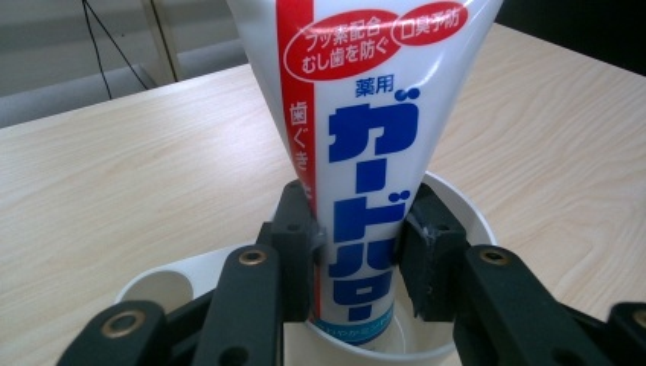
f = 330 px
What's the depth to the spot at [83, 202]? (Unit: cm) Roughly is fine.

24 centimeters

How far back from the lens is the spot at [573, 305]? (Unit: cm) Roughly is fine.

19 centimeters

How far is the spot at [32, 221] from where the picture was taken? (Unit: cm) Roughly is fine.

22 centimeters

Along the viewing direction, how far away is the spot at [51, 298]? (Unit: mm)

187 millimeters

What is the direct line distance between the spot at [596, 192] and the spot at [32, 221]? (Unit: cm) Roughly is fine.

42 centimeters

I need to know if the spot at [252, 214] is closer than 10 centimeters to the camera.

no

